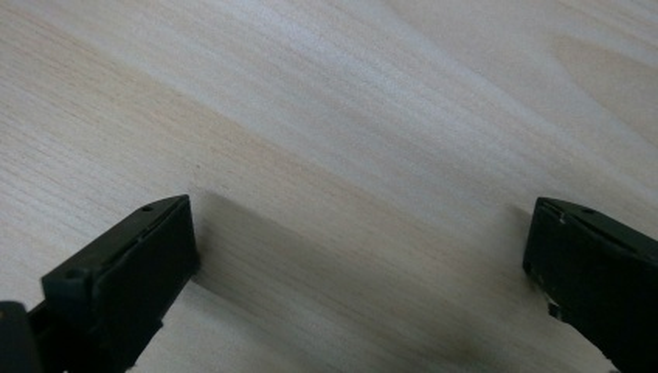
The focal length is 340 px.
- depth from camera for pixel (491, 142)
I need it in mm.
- Around 98 mm.
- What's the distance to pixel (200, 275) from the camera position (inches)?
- Around 3.9 in.
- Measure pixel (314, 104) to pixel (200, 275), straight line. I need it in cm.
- Around 6.1 cm.
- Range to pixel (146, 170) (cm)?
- Around 10.1 cm.
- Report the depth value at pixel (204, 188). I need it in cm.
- Around 10.0 cm.
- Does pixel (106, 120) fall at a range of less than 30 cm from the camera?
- Yes.
